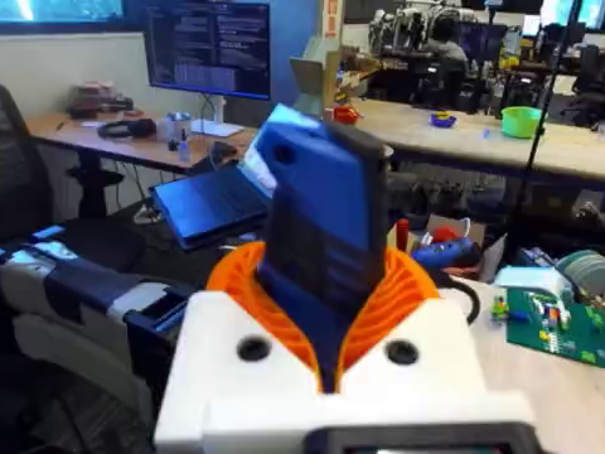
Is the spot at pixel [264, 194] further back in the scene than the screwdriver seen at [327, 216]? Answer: Yes.
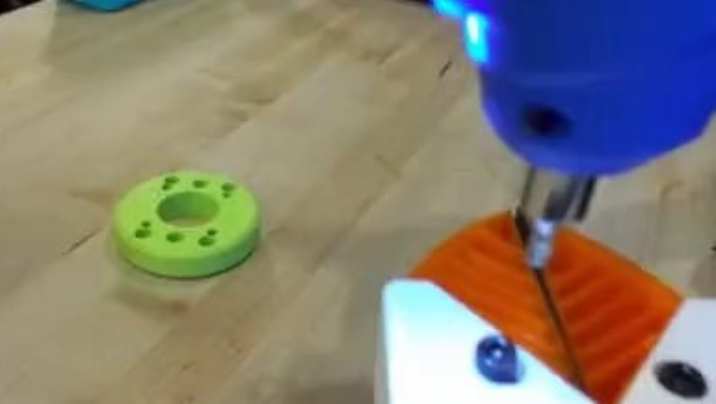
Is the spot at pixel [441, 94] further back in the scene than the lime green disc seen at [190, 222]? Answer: Yes.
